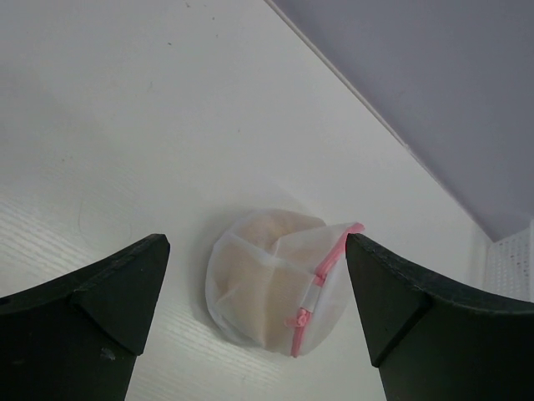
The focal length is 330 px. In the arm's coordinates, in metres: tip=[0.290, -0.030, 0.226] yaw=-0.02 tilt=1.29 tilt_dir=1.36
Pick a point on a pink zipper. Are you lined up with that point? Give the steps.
Pink zipper: pixel (329, 262)
Going straight down, the gripper lands at: (139, 284)
Error right in the image ≈ 0.138 m
Error up in the image ≈ 0.016 m
Image right, in the arm's axes = (cos(yaw), sin(yaw)) = (cos(-0.02), sin(-0.02)) = (1.000, -0.020)
Image up, in the arm's axes = (-sin(yaw), cos(yaw)) = (0.020, 1.000)
Move = error right × image right + error up × image up = 0.138 × (1.000, -0.020) + 0.016 × (0.020, 1.000) = (0.138, 0.013) m
Target = tip + move = (0.290, -0.030) + (0.138, 0.013) = (0.428, -0.017) m
Distance to move = √(0.138² + 0.013²) = 0.139 m
Lined up (within 0.02 m)? 0.139 ≥ 0.02, so no
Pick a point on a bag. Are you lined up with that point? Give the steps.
Bag: pixel (279, 290)
Going straight down, the gripper lands at: (139, 284)
Error right in the image ≈ 0.109 m
Error up in the image ≈ -0.007 m
Image right, in the arm's axes = (cos(yaw), sin(yaw)) = (cos(-0.02), sin(-0.02)) = (1.000, -0.020)
Image up, in the arm's axes = (-sin(yaw), cos(yaw)) = (0.020, 1.000)
Move = error right × image right + error up × image up = 0.109 × (1.000, -0.020) + (-0.007) × (0.020, 1.000) = (0.109, -0.009) m
Target = tip + move = (0.290, -0.030) + (0.109, -0.009) = (0.399, -0.039) m
Distance to move = √(0.109² + (-0.009)²) = 0.109 m
Lined up (within 0.02 m)? 0.109 ≥ 0.02, so no
